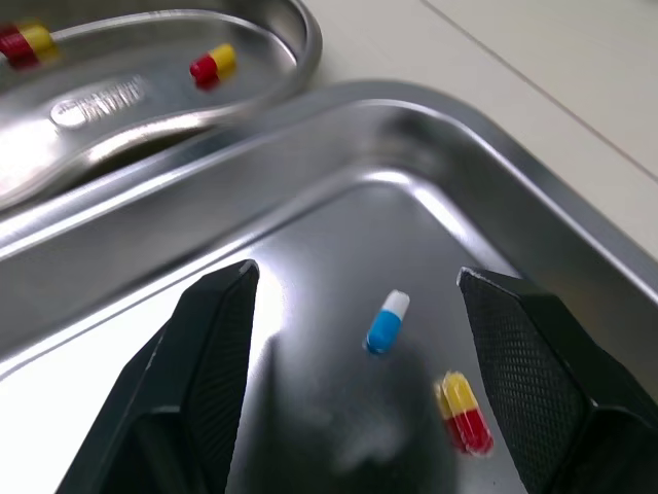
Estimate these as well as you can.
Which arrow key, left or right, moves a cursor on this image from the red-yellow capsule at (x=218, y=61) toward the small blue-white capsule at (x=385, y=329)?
right
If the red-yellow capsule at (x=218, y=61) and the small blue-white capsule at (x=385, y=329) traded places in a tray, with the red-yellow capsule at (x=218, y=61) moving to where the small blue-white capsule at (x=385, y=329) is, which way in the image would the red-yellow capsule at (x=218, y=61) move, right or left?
right
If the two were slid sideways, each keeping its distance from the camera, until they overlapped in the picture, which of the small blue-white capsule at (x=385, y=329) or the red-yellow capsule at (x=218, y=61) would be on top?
the small blue-white capsule
